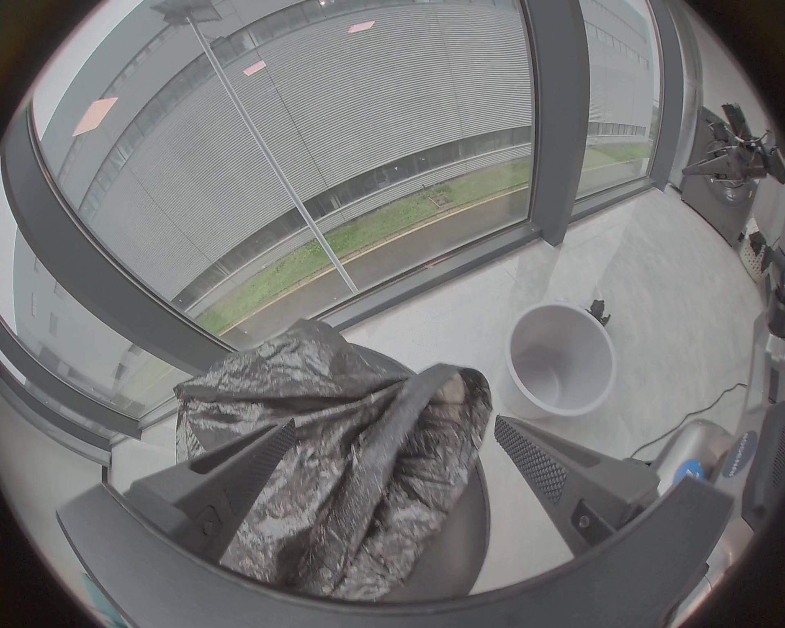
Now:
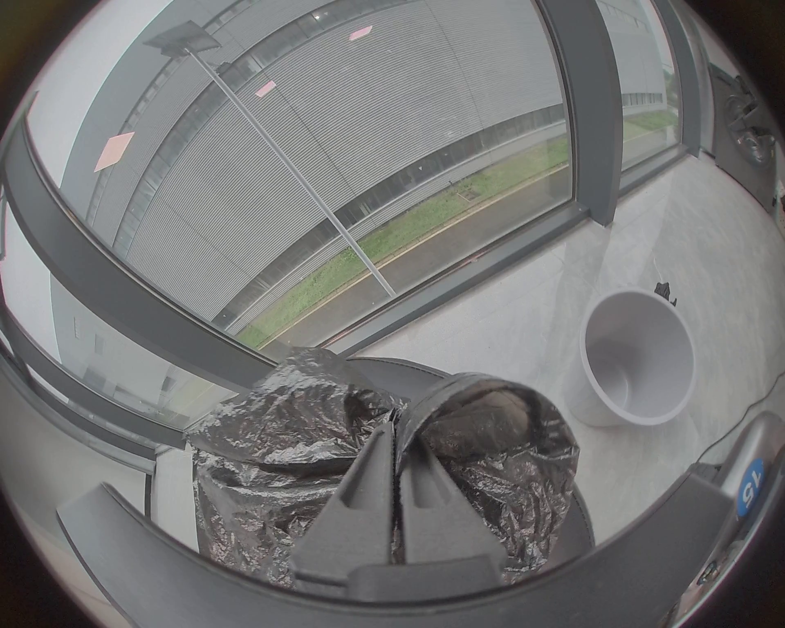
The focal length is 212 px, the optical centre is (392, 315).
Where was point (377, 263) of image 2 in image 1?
[343, 258]
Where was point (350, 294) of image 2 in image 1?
[313, 288]
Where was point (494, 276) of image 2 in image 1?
[447, 282]
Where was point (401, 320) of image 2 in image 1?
[359, 315]
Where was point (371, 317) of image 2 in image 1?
[331, 310]
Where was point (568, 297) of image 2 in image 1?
[511, 306]
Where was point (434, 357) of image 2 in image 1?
[387, 351]
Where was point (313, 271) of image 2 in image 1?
[281, 264]
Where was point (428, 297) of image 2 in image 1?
[385, 296]
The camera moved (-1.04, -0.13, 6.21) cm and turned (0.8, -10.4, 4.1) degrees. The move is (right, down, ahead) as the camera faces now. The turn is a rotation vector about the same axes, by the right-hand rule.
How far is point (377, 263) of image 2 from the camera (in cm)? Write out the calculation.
In image 1: (343, 258)
Lens distortion: small
With the camera's turn undone = (343, 258) rotated by (-0.8, 10.4, -4.1) degrees = (379, 265)
Disparity in x = 379 - 377 = 2 px, too small to triangulate
Depth by eye ≈ 59.5 cm
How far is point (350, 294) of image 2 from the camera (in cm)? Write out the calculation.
In image 1: (313, 288)
Lens distortion: small
With the camera's turn undone = (313, 288) rotated by (-0.8, 10.4, -4.1) degrees = (353, 296)
Disparity in x = 353 - 350 = 3 px, too small to triangulate
Depth by eye ≈ 63.8 cm
